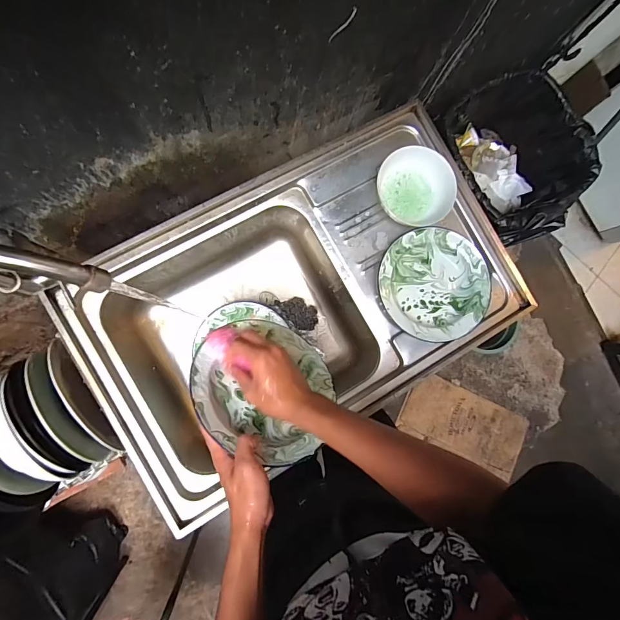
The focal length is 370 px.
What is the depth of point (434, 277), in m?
0.670
